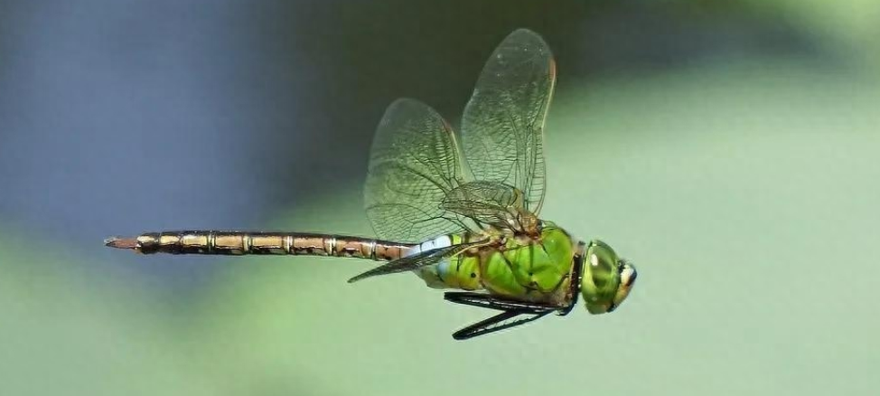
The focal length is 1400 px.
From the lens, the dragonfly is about 7.3 inches away.
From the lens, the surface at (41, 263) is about 9.4 inches away.
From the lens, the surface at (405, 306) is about 9.4 inches away.
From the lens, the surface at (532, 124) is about 7.5 inches away.
